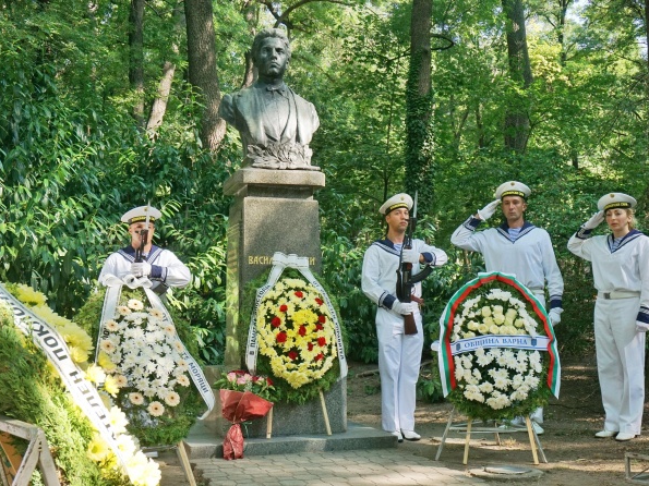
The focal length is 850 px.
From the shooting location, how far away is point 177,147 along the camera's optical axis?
13.3 meters

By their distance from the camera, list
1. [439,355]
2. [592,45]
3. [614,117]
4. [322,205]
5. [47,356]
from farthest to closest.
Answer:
[592,45] > [322,205] > [614,117] > [439,355] > [47,356]

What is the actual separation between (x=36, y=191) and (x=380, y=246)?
179 inches

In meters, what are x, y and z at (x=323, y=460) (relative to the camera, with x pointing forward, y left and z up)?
(7.02, 0.01, -1.80)

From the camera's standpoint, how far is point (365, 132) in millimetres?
20234

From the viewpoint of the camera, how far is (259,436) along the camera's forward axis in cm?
753

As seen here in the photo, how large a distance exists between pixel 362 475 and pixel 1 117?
6805 mm

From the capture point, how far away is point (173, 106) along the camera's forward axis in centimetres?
2360

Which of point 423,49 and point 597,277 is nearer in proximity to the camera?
point 597,277

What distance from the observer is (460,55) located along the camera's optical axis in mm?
21529

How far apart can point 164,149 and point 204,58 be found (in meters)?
3.69

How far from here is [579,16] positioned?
27.5 metres

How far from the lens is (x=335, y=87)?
74.6 feet

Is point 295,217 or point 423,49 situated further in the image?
point 423,49

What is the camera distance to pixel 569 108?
20.2m

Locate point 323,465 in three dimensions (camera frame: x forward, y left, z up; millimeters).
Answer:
(6773, 9, -1782)

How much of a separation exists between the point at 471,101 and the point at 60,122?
12.9 meters

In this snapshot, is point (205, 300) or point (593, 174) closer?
point (205, 300)

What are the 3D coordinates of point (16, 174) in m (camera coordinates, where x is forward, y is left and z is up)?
(10.28, 3.73, 0.83)

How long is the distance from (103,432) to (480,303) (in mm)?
4459

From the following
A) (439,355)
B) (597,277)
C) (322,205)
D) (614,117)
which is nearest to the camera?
(439,355)

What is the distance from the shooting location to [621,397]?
8.33 metres

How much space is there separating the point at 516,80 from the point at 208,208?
11.7 meters
